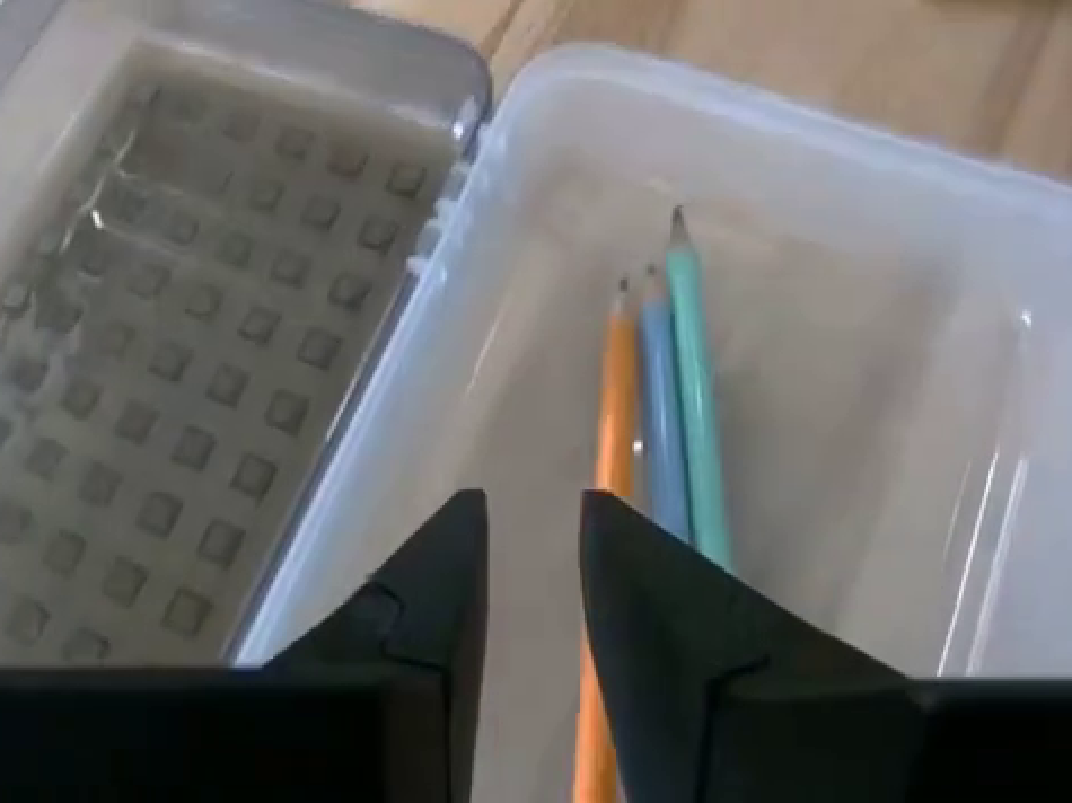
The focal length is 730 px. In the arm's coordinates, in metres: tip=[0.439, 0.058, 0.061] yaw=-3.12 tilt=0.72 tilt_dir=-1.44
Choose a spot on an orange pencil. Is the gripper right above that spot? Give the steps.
Orange pencil: pixel (614, 472)
Spot straight below the gripper: (549, 578)
Gap right in the image: about 0.015 m
Gap up in the image: about 0.022 m
Image right, in the arm's axes = (cos(yaw), sin(yaw)) = (cos(-3.12), sin(-3.12)) = (-1.000, -0.022)
Image up, in the arm's axes = (-sin(yaw), cos(yaw)) = (0.022, -1.000)
Move = gap right * image right + gap up * image up = 0.015 * (-1.000, -0.022) + 0.022 * (0.022, -1.000) = (-0.015, -0.022) m
Goal = tip + move = (0.439, 0.058) + (-0.015, -0.022) = (0.424, 0.036) m
Length of the move = sqrt((-0.015)^2 + (-0.022)^2) = 0.027 m
Lined up (within 0.02 m)? 0.027 >= 0.02, so no
